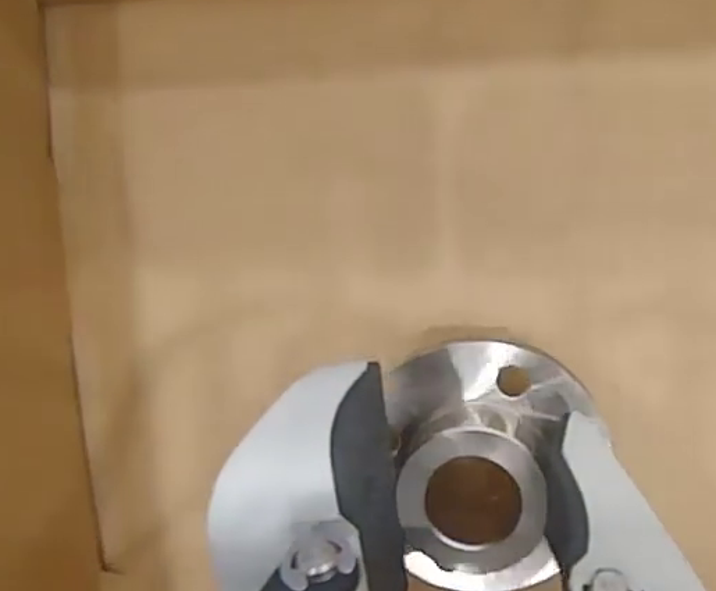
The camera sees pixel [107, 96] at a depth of 168 millimeters.
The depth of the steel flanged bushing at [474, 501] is 128 millimeters.
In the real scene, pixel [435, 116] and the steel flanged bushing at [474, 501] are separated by 86 millimeters, point to point.
